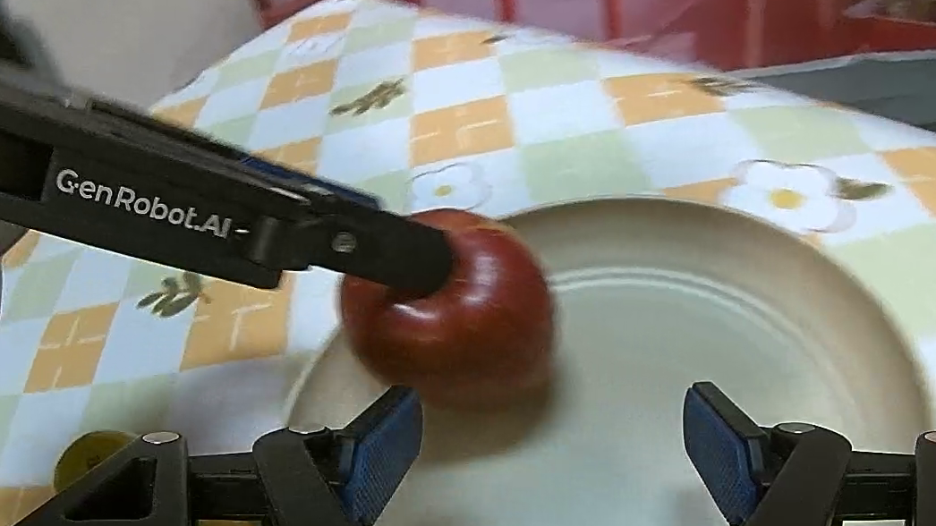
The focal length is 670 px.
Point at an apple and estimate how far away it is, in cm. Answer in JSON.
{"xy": [477, 331], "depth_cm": 18.1}
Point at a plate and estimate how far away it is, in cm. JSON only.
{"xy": [763, 313], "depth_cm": 22.2}
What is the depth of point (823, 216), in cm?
26.8
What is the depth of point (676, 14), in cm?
83.5
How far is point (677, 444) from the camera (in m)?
0.20
